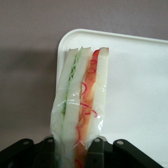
- the spot at pixel (50, 141) depth (m): 0.11
- larger camera distance the spot at pixel (148, 90) or the spot at pixel (79, 7): spot at pixel (148, 90)
- more distant of the spot at pixel (65, 120) / the spot at pixel (33, 62): spot at pixel (33, 62)
- line length the spot at pixel (65, 120) to the spot at pixel (46, 115) (m): 0.14
- depth difference (the spot at pixel (46, 115) farther than the spot at pixel (24, 27)) (m): 0.04
